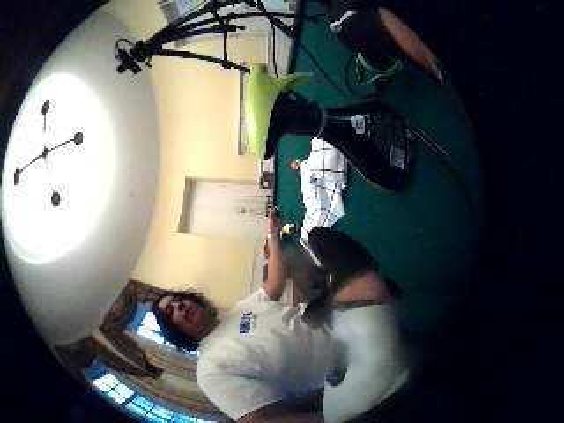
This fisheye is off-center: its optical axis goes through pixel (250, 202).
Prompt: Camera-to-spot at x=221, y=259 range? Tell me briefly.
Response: Looks like 274 cm.

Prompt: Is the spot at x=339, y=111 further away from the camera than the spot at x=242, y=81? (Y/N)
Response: N

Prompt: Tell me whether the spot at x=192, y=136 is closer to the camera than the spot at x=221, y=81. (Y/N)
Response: N

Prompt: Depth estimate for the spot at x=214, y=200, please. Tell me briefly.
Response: It's roughly 345 cm from the lens.

